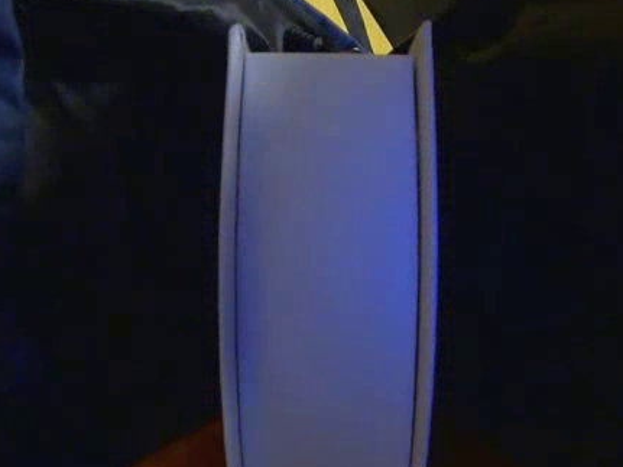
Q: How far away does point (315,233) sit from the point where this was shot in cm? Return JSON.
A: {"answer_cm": 8.3}
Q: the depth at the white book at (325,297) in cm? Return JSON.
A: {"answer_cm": 8.3}
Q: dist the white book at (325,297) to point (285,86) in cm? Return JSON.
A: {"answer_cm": 4.6}
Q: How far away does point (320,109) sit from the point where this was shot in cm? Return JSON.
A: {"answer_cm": 8.4}
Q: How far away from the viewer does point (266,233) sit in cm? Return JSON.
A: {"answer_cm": 8.3}
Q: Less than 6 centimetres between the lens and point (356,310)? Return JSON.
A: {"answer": false}
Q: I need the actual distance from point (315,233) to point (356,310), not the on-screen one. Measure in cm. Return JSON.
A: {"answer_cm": 1.8}
